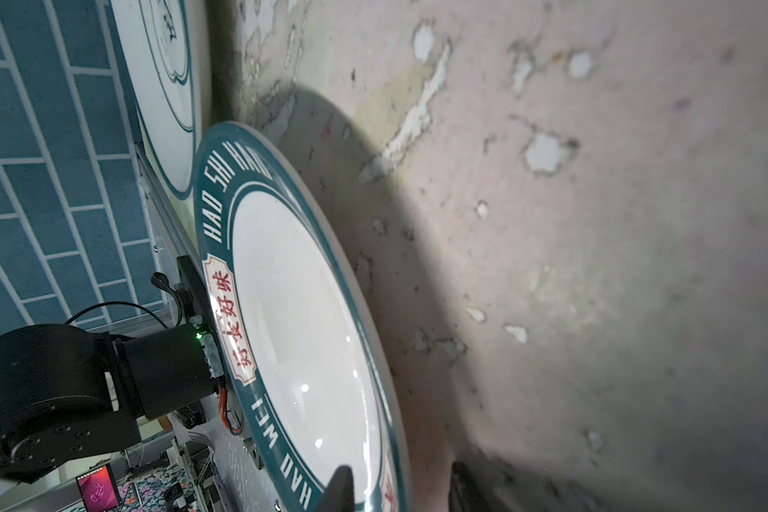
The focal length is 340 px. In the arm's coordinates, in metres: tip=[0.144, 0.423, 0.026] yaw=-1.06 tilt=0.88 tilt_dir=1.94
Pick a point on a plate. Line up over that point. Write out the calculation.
Plate: at (301, 338)
Where the gripper would land: (425, 452)
Error right in the picture ≈ -0.076 m
Error up in the picture ≈ 0.004 m
Picture right, in the arm's axes = (cos(yaw), sin(yaw)) = (cos(-1.06), sin(-1.06)) = (0.489, -0.872)
Picture up, in the arm's axes = (-sin(yaw), cos(yaw)) = (0.872, 0.489)
Move = error right · picture right + error up · picture up = -0.076 · (0.489, -0.872) + 0.004 · (0.872, 0.489) = (-0.034, 0.068) m
New position = tip + move = (0.144, 0.423) + (-0.034, 0.068) = (0.110, 0.491) m
Length of the move = √((-0.034)² + 0.068²) = 0.076 m
Lined up before moving (within 0.02 m)? 0.076 ≥ 0.02, so no
